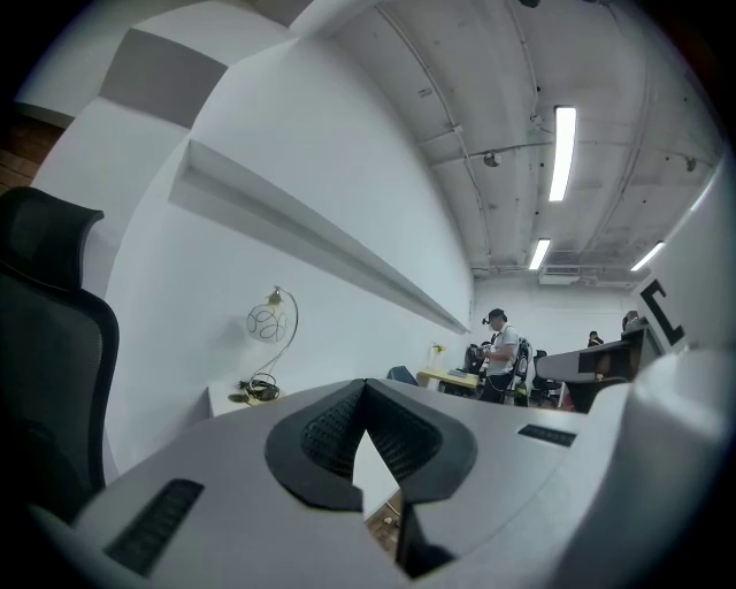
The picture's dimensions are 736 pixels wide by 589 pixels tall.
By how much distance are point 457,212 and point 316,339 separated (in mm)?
2954

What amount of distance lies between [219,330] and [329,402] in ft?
2.073

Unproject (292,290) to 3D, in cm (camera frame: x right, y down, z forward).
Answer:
(-30.3, -2.3, 71.0)

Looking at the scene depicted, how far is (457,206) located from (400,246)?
2.108m

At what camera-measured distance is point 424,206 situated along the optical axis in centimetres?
152.9

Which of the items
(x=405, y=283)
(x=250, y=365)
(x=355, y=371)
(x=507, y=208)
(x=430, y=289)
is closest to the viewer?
(x=250, y=365)

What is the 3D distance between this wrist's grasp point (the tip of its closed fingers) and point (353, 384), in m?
0.017

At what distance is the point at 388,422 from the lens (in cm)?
8.2

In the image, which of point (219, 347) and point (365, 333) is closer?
point (219, 347)

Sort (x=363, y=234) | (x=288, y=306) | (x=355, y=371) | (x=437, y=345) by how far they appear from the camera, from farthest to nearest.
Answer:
(x=437, y=345), (x=355, y=371), (x=363, y=234), (x=288, y=306)

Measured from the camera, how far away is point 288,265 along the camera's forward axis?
689 millimetres

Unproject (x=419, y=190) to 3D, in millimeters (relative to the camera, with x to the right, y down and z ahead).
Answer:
(516, -983, 1433)

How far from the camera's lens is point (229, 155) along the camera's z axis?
357mm

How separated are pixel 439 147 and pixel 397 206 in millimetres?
1285

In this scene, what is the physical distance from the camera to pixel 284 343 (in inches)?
26.88

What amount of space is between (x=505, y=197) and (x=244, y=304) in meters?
3.494

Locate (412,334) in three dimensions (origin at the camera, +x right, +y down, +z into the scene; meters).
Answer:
(0.475, 0.377, 1.643)

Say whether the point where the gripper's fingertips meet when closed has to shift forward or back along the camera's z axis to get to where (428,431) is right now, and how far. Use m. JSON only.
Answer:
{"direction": "back", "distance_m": 0.051}

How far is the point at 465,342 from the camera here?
445.7 centimetres

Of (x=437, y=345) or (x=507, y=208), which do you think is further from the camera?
(x=507, y=208)

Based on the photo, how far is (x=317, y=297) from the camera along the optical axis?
812 millimetres

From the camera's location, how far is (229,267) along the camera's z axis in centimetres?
51.4

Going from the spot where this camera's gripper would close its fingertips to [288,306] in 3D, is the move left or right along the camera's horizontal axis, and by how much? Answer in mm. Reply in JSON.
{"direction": "left", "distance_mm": 326}

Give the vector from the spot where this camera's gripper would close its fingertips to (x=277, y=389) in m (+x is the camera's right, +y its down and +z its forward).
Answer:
(-0.328, 0.296, 0.454)

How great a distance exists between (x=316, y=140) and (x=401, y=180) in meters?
0.792

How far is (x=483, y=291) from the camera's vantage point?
466.2cm

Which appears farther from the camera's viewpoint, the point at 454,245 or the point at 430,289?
the point at 454,245
